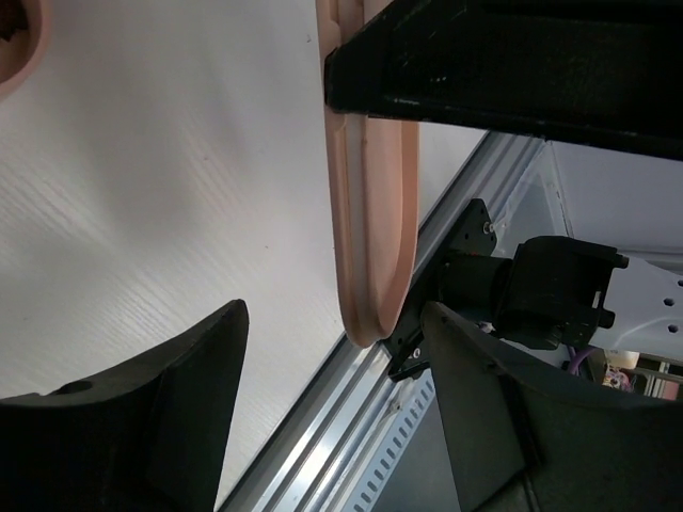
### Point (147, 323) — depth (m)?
Approx. 0.230 m.

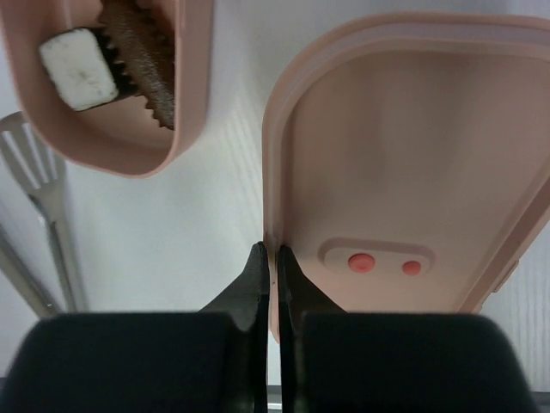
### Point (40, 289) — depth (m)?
Approx. 0.333 m.

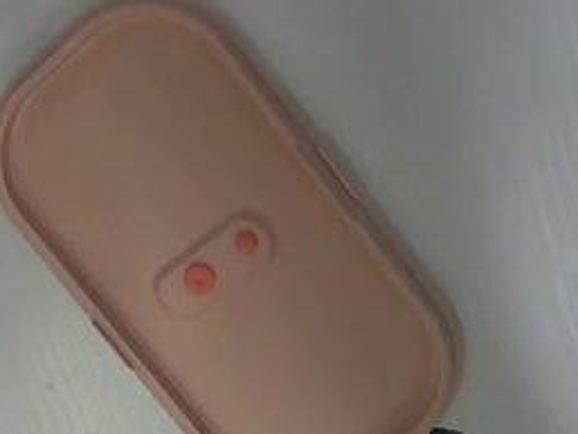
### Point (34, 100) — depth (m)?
Approx. 0.306 m.

